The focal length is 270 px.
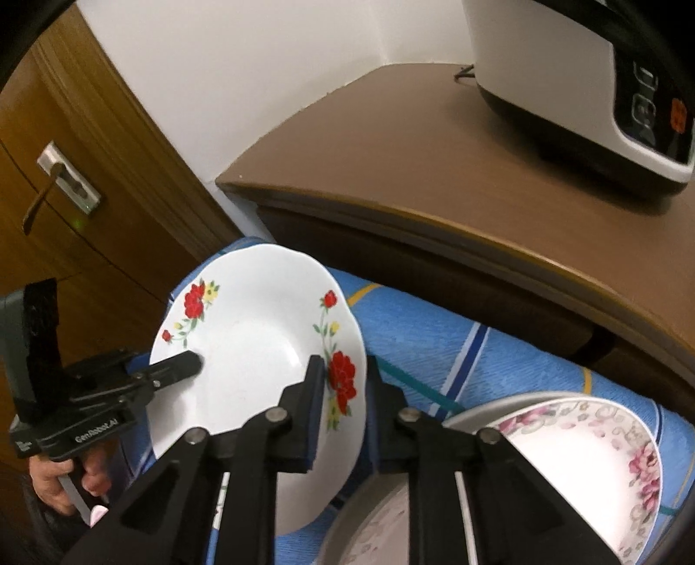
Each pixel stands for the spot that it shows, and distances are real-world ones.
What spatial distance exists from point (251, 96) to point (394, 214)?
9.80 inches

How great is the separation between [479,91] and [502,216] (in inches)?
8.66

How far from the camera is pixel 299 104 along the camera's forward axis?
289 millimetres

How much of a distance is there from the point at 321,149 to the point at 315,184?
5.6 cm

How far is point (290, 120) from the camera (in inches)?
11.14

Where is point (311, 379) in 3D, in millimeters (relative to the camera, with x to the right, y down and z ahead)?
(-11, 33, 101)

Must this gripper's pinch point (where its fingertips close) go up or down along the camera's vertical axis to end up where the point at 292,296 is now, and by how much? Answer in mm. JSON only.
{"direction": "up", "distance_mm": 36}

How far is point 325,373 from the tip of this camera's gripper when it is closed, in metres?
0.016

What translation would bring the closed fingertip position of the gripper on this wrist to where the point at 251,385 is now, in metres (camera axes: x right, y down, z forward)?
(-0.056, 0.019, 0.025)

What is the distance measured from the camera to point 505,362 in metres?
0.120

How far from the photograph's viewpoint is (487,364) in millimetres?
123

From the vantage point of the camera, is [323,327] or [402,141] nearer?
[323,327]

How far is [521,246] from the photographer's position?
0.103 metres

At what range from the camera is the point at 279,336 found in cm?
15.6

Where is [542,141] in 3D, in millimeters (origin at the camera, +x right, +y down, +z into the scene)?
(129, -99, 110)

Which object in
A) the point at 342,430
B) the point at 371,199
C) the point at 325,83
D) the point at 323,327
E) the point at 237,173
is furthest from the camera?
the point at 325,83

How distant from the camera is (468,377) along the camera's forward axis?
122 millimetres

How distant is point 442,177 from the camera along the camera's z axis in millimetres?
142

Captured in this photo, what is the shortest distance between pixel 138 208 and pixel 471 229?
0.940 ft

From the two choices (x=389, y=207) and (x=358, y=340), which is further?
(x=389, y=207)

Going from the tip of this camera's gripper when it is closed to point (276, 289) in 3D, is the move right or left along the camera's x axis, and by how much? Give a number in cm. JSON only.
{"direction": "left", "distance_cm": 3.8}

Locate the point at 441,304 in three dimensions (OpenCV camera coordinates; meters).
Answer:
(0.075, 0.006, 0.184)

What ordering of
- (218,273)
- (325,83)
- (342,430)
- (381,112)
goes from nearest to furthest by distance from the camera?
(342,430) → (218,273) → (381,112) → (325,83)

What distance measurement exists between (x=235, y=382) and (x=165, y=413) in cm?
6.9

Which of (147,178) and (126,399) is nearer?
(126,399)

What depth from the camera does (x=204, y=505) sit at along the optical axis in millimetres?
47

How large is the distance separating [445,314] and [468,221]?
60mm
